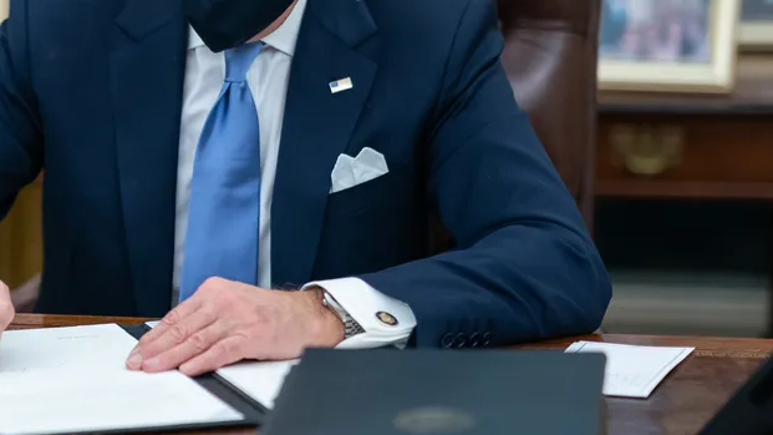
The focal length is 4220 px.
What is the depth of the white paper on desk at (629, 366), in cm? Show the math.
Edges: (564, 349), (687, 356)
Real size ≈ 12.3 cm
Apparent size = √((687 - 564)² + (356 - 349)²) = 123 px
Depth = focal length · real size / apparent size = 4220 · 12.3 / 123 = 422.0 cm
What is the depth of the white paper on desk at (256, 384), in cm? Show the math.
Edges: (215, 372), (289, 372)
Real size ≈ 7.3 cm
Apparent size = 289 - 215 = 74 px
Depth = focal length · real size / apparent size = 4220 · 7.3 / 74 = 416.3 cm
